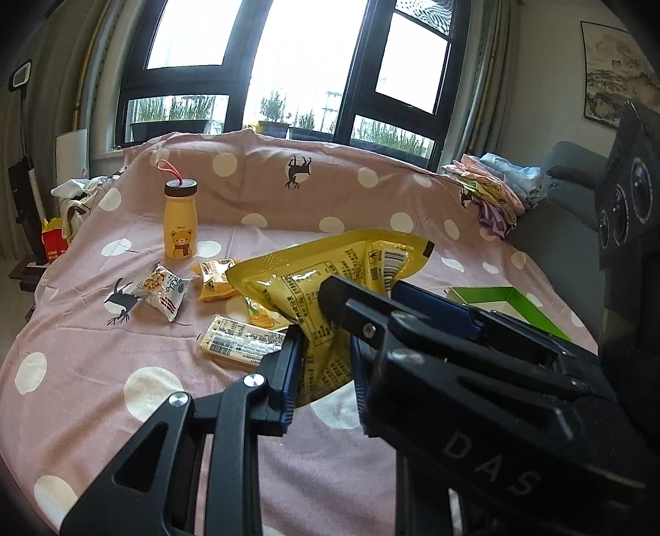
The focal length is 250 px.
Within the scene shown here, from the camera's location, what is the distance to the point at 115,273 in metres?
0.308

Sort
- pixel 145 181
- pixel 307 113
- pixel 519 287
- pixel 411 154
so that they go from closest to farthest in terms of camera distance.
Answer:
pixel 145 181 < pixel 519 287 < pixel 307 113 < pixel 411 154

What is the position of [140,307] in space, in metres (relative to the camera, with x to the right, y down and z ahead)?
(-0.263, 0.052, 0.276)

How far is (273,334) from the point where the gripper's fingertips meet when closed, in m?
0.172

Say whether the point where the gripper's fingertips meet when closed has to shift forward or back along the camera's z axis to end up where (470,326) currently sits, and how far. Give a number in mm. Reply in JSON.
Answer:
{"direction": "back", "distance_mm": 24}

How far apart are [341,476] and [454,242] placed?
71.6 cm

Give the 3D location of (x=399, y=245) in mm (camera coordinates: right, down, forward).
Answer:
(39, -14, 142)

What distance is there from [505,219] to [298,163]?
2.646ft

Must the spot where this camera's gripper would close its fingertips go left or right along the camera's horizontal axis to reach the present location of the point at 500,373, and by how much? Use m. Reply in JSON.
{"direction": "right", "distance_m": 0.042}

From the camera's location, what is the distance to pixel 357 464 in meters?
0.176

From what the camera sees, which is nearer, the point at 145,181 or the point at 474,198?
the point at 145,181

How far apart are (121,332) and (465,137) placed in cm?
162.4

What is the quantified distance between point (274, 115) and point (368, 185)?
33.31 inches

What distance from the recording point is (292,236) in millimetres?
566

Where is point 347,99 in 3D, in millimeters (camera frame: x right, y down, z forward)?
(83, -892, 1106)

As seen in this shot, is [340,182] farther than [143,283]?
Yes

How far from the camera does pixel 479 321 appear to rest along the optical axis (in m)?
0.110

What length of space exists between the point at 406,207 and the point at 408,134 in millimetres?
968

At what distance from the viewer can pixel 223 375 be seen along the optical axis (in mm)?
235

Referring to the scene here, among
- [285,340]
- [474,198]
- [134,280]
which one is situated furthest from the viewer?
[474,198]

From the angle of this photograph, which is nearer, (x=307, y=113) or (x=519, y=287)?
(x=519, y=287)

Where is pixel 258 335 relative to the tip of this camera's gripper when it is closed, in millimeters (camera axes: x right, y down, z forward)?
(-83, 41, 147)

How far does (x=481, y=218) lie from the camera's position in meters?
0.797

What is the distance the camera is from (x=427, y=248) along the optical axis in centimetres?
14.0

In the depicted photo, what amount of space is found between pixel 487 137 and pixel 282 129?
46.59 inches

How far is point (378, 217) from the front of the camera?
0.690m

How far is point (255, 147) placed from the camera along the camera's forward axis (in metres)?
0.602
